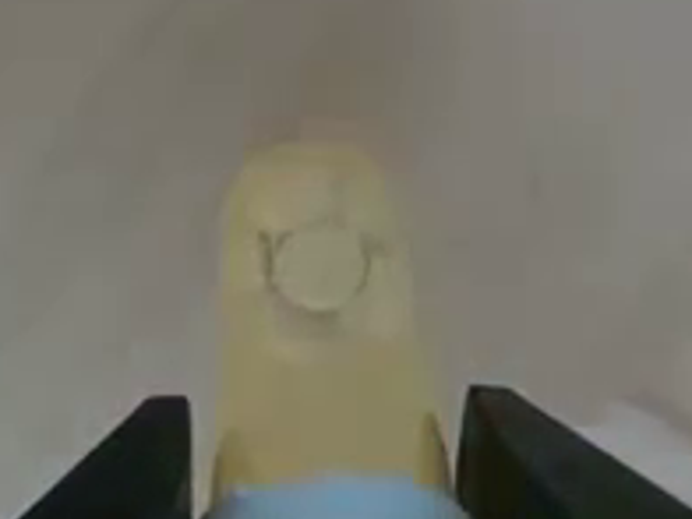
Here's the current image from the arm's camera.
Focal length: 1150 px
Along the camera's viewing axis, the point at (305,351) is 4.1 in out.
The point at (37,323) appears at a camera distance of 6.2 in.
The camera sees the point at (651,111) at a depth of 5.9 in.
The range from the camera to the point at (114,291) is 6.1 in.
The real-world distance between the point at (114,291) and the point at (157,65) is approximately 1.3 in.
